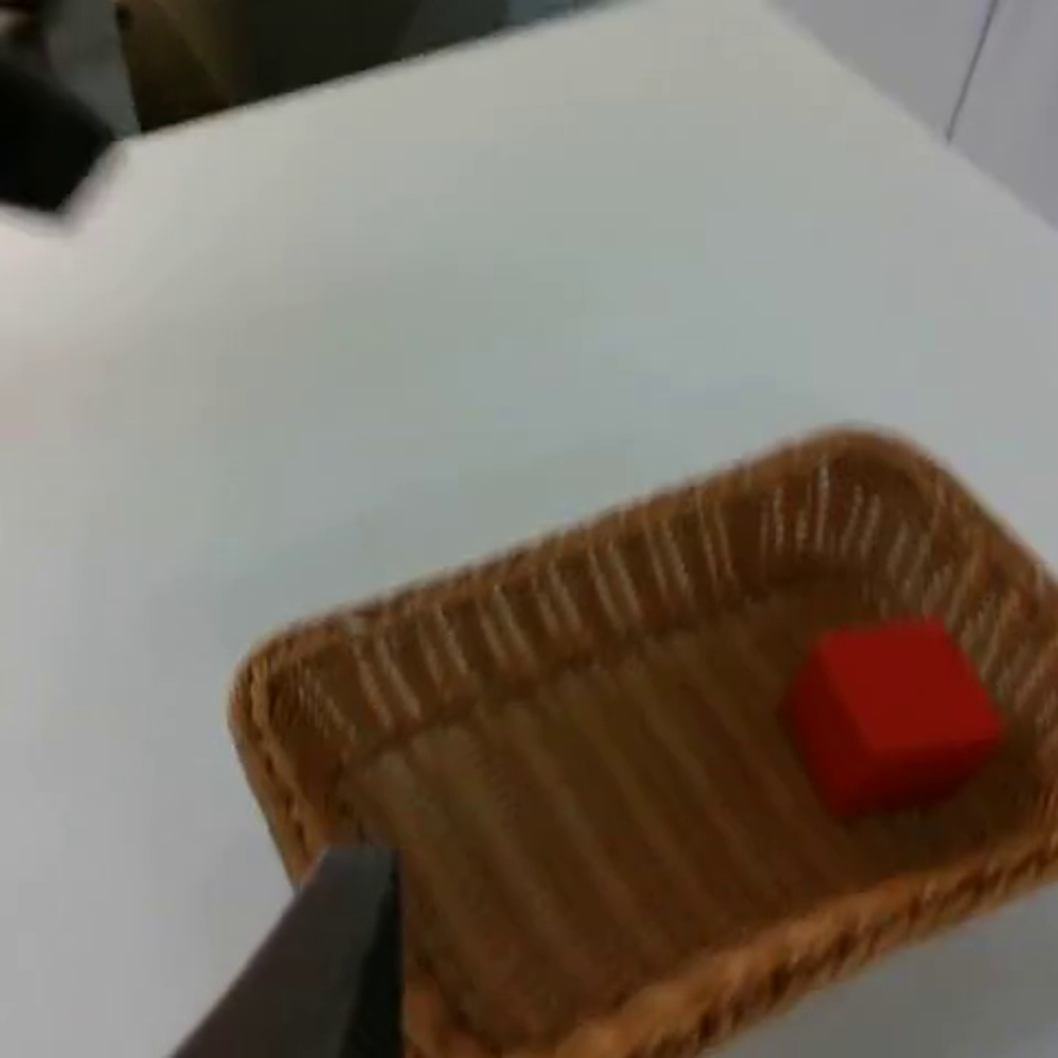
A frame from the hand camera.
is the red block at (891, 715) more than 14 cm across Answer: Nope
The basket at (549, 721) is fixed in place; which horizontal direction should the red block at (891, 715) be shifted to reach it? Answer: Left
